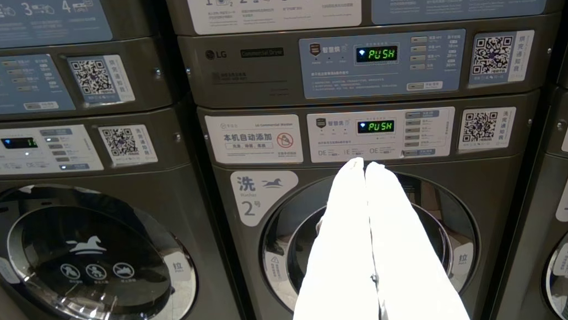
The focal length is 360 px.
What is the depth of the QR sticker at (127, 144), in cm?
75.1
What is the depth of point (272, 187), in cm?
79.6
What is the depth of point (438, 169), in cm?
76.2
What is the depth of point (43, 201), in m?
0.844
